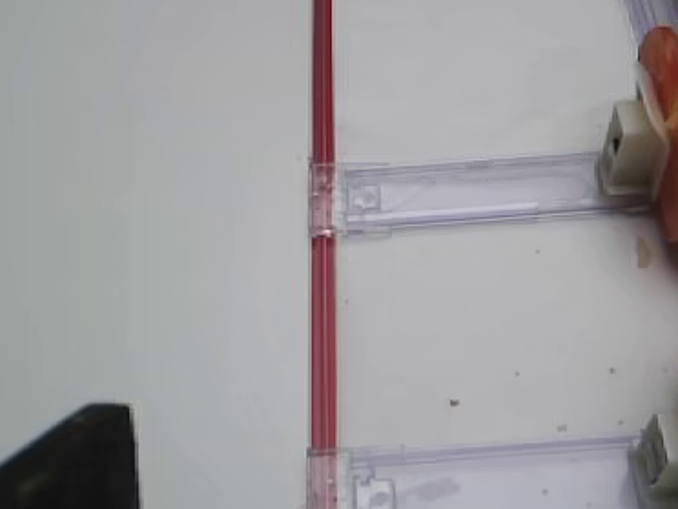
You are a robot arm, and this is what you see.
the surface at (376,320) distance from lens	373 mm.
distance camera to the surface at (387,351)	364 mm.
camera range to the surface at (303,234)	401 mm.
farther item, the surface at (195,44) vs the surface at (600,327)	The surface at (195,44).
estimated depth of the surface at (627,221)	386 mm.
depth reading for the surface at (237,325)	379 mm.
